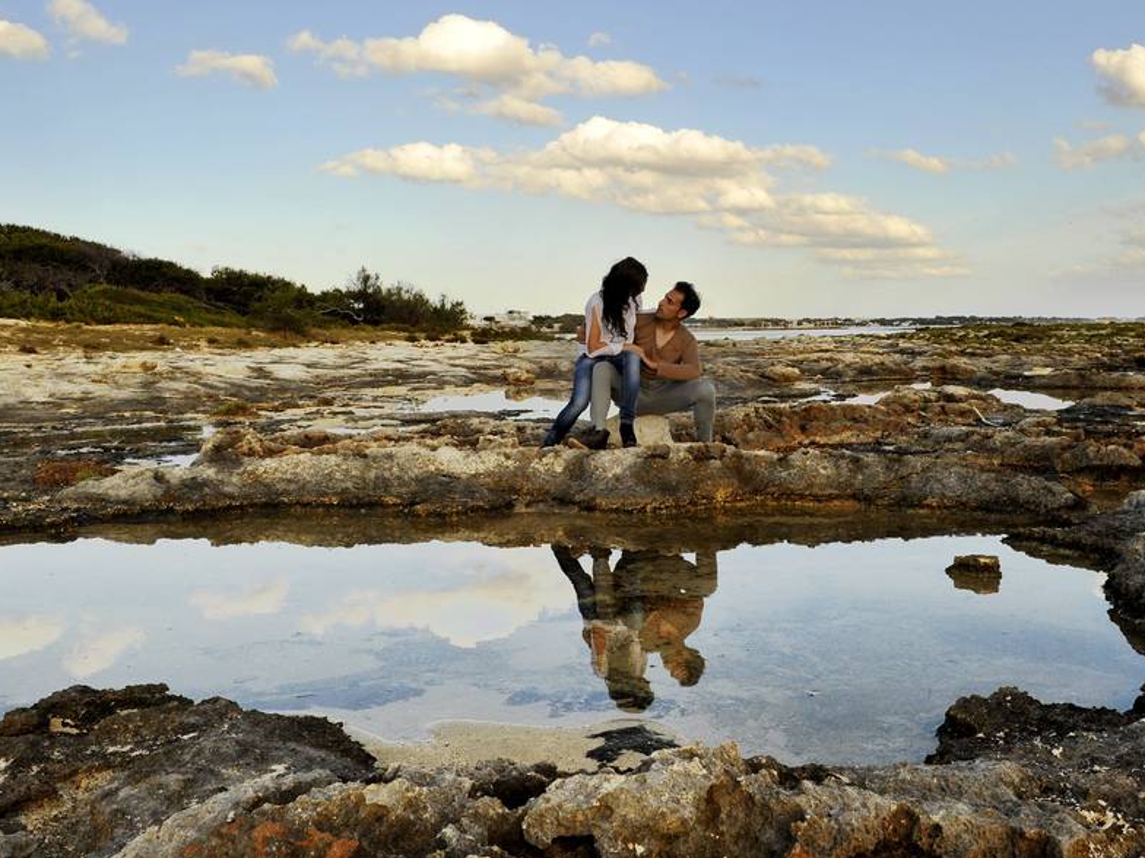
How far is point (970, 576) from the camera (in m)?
6.672
